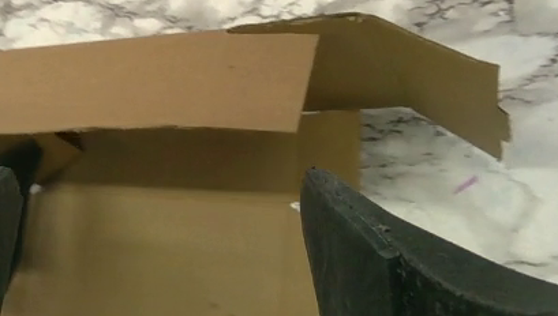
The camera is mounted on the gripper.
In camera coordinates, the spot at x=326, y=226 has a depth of 5 inches.
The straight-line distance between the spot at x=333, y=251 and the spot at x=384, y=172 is 7 inches.
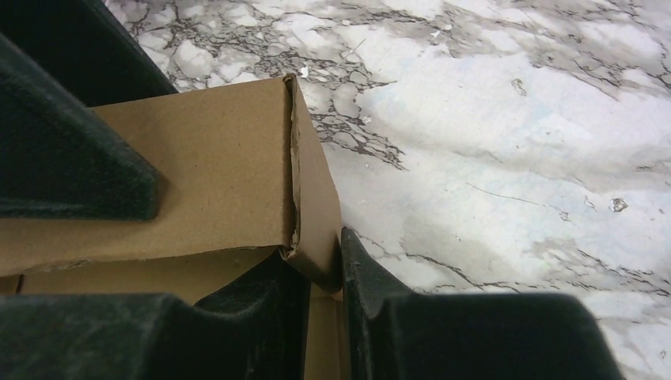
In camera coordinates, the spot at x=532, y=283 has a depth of 6 inches.
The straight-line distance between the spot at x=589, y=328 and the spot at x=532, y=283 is 6 inches.
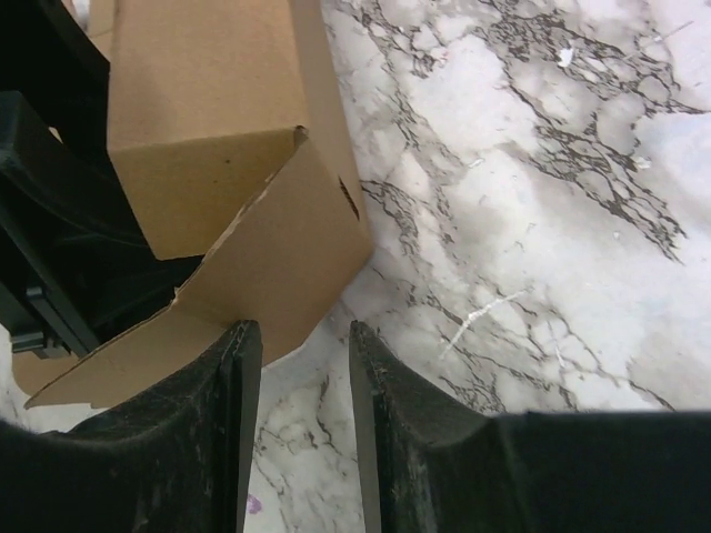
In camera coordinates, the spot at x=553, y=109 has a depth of 8 inches.
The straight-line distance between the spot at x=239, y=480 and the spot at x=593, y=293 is 5 inches.
